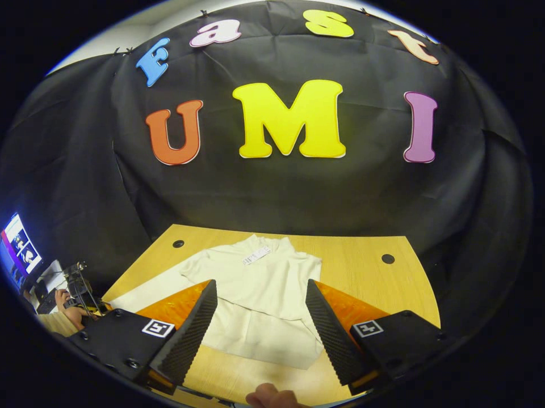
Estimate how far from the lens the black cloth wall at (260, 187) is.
715 mm
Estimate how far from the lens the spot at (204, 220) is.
847 mm
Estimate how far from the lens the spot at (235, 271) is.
582 mm
